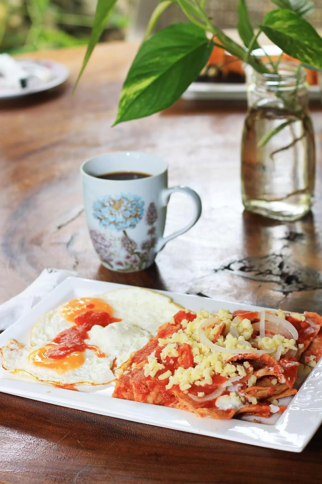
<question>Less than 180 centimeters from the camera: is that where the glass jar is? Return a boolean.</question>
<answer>True</answer>
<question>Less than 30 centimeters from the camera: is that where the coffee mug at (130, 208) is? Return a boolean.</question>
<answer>False</answer>
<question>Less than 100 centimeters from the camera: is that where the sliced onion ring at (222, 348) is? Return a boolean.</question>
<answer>True</answer>
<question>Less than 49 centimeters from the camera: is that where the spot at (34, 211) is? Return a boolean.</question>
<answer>False</answer>
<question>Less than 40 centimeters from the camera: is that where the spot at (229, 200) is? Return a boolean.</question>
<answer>False</answer>
